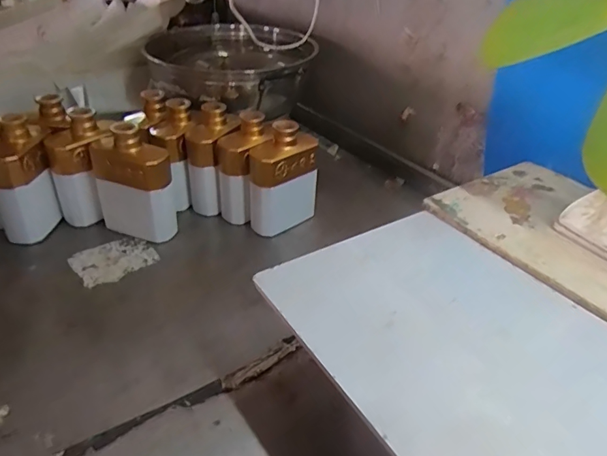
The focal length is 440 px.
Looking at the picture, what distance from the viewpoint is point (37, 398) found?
0.474m

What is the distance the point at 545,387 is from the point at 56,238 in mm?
696

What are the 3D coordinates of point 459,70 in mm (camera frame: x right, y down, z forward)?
(245, -247, 694)

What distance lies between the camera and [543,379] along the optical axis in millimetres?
527

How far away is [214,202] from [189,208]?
0.162ft

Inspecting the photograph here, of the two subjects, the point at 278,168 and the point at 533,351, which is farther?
the point at 278,168

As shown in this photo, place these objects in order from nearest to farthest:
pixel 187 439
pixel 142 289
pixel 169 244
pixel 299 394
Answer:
pixel 187 439 < pixel 299 394 < pixel 142 289 < pixel 169 244

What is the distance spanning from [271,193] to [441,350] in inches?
12.06

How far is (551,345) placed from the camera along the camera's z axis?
0.524 meters

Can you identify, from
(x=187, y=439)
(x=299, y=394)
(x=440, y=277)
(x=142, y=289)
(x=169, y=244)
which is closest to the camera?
(x=187, y=439)

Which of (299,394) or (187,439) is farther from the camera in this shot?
(299,394)

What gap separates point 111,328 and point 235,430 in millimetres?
220

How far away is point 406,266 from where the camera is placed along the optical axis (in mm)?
515

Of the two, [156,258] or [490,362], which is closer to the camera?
[490,362]

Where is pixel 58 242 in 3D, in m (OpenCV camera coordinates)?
(-0.367, 0.021, 0.664)

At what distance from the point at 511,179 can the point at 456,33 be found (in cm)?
24.8

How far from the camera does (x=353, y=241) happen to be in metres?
0.481

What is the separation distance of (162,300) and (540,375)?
0.476 m

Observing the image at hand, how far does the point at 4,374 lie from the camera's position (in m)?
0.492

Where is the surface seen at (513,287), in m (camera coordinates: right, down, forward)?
(0.250, 0.070, 0.527)

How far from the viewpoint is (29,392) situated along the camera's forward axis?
47.9 centimetres

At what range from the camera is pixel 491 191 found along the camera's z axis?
21.82 inches

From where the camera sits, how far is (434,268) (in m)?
0.524
